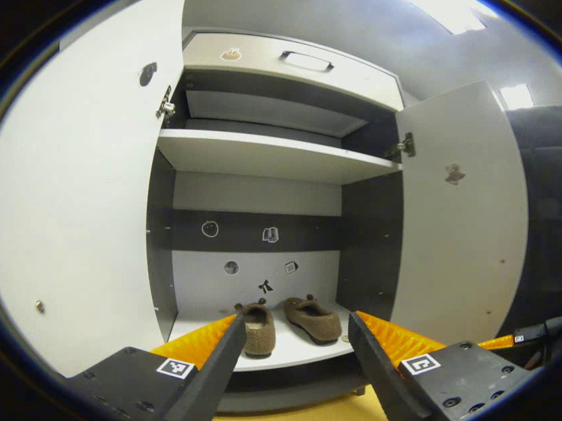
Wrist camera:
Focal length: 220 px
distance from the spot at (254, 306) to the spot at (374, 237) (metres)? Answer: 0.353 metres
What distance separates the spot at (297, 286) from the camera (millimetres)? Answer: 610 millimetres
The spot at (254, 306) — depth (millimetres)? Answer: 459 millimetres
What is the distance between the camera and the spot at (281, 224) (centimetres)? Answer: 60.7 centimetres
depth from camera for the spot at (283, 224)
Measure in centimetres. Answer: 60.9 centimetres
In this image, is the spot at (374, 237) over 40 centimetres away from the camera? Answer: Yes
